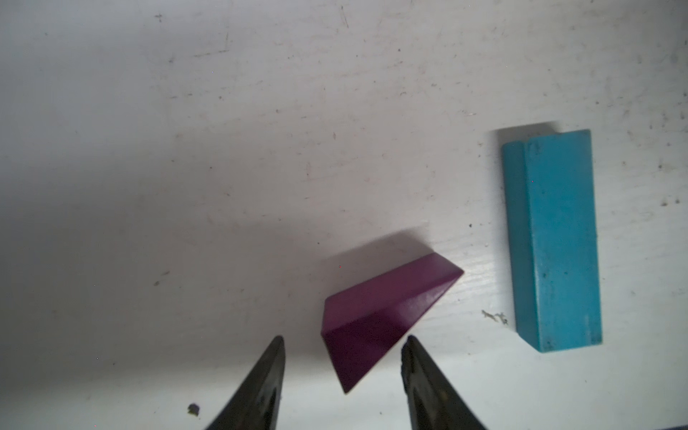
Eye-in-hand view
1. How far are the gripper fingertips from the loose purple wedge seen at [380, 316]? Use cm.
2.0 cm
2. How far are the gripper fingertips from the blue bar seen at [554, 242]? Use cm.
9.9 cm
